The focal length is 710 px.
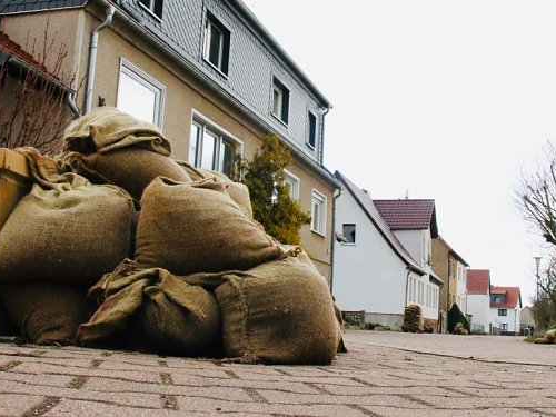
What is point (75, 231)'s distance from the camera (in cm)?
348

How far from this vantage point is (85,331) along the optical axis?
3293 mm

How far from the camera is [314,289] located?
342 centimetres

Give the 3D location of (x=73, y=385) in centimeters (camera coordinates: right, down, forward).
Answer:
(-56, 48, 198)

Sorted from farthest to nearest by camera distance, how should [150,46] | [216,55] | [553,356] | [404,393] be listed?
1. [216,55]
2. [150,46]
3. [553,356]
4. [404,393]

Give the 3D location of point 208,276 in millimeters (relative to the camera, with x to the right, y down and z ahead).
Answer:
(-331, 325, 3439)

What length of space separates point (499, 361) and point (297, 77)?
1110cm

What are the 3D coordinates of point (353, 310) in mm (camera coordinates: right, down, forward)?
(2802, 3815, 26554)

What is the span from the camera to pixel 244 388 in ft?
7.37

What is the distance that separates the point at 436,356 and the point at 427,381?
9.98ft

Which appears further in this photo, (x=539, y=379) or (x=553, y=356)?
(x=553, y=356)

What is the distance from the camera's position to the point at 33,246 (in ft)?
11.1

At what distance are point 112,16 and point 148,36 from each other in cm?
79

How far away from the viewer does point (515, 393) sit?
2.68m

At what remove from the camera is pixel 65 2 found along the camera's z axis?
27.3ft

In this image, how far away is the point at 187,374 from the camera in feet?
8.15

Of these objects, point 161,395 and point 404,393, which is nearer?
point 161,395

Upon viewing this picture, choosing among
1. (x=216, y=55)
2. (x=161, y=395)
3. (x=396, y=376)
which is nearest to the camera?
(x=161, y=395)

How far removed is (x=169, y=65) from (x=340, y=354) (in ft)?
20.7

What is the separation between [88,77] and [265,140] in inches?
184

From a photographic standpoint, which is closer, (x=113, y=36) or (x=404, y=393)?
(x=404, y=393)

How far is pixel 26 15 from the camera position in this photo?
859cm

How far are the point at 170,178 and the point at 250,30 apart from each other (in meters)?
9.35
